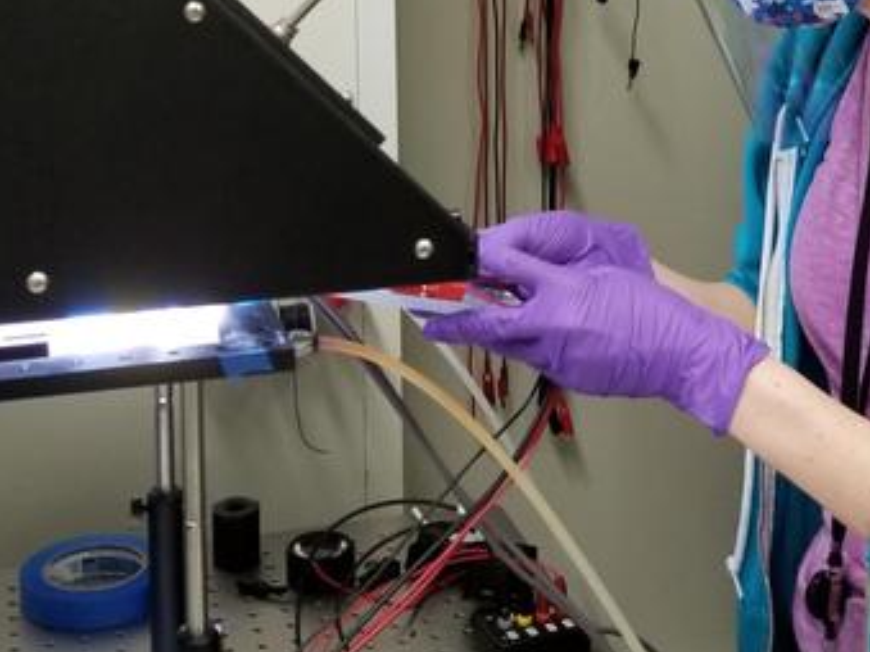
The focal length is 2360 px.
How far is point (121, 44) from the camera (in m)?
1.094
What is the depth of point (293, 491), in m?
2.000
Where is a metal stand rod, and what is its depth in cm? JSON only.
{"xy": [165, 553], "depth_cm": 141.5}
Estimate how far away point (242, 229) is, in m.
1.119
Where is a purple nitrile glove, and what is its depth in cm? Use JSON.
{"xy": [612, 334], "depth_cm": 136.3}
